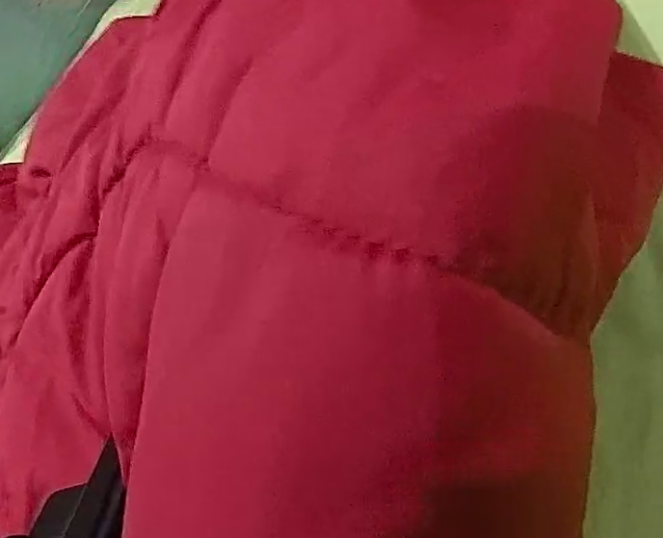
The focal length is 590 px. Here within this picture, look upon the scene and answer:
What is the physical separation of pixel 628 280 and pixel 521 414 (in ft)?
0.365

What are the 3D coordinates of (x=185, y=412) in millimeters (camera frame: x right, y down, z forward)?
(-19, 19, 75)

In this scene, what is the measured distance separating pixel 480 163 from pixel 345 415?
0.033 m

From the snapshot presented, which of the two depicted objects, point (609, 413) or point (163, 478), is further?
point (609, 413)

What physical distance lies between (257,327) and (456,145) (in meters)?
0.032

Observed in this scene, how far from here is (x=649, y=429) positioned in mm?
135

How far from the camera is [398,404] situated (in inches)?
2.38

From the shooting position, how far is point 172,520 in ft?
0.231

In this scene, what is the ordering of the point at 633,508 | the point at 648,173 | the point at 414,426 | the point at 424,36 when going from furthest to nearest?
the point at 633,508, the point at 648,173, the point at 424,36, the point at 414,426

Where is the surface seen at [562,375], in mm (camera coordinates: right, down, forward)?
(29, 13, 68)

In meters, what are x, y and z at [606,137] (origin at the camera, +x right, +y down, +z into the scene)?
(0.055, -0.026, 0.107)

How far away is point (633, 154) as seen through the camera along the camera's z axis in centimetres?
10.8

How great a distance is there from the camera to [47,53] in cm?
49.2

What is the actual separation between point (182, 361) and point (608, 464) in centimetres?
11.8

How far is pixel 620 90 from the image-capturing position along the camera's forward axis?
0.112 m

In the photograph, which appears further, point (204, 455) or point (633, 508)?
point (633, 508)

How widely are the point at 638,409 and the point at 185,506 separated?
0.399 ft

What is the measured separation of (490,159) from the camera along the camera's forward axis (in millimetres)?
69

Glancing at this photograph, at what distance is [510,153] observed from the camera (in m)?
0.070

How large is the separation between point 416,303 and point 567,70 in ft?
0.142

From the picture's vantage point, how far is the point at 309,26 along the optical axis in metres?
0.096

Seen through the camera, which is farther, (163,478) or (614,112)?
(614,112)

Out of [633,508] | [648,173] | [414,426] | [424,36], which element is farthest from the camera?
[633,508]
